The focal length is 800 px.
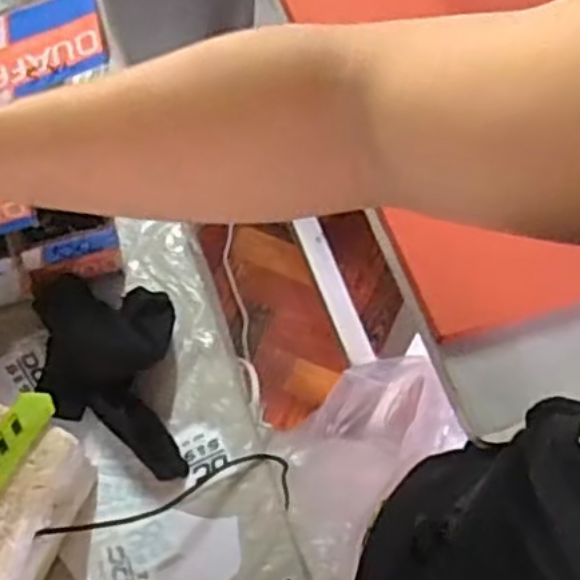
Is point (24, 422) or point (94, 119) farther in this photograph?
point (24, 422)

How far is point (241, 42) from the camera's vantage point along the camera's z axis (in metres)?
0.378

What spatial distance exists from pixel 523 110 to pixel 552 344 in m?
0.308

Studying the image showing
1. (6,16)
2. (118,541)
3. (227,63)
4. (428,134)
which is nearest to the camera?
(428,134)

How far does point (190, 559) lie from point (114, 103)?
0.353m

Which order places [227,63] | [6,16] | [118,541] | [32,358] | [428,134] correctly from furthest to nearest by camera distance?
[32,358], [118,541], [6,16], [227,63], [428,134]

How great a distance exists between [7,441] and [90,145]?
0.217 meters

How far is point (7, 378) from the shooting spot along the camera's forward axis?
637 mm

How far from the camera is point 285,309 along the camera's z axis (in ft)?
4.705

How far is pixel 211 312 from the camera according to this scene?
67.7cm

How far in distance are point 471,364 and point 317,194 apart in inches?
8.40

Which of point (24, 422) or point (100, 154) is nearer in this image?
point (100, 154)

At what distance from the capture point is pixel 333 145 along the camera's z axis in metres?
0.376

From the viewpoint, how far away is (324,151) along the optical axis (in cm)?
37.9

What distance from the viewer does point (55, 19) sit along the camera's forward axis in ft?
1.733

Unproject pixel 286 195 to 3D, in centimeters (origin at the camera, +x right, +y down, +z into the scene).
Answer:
(-0.2, -4.6, 39.9)

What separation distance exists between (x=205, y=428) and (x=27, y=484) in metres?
0.167

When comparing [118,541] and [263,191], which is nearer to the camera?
[263,191]

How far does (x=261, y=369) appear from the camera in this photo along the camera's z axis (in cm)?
142.8

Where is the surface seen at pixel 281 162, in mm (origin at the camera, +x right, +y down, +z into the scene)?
(-4, -60, 386)

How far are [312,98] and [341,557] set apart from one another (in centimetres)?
61.8

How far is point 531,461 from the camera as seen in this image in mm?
309

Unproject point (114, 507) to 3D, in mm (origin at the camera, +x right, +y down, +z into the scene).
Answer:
(-135, 167, 600)
